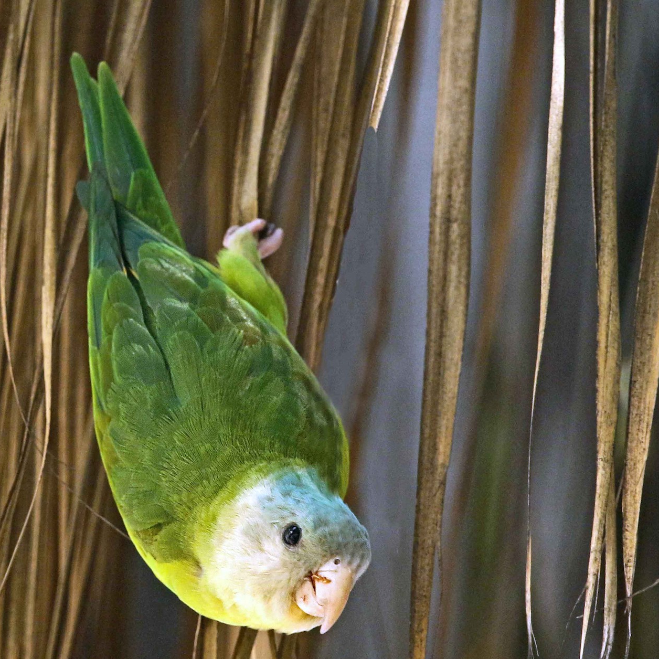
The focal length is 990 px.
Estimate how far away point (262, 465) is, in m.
0.32
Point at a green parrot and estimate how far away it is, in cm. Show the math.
Position in the image: (208, 403)
Edge pixels: (76, 54), (293, 630)
Span in pixels = √((293 - 76)² + (630 - 54)²) = 616 px
Actual span ≈ 20.0 cm
Depth = focal length × actual span / span in pixels = 990 × 20.0 / 616 = 32.1 cm
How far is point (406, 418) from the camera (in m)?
0.38
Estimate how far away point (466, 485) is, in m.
0.37
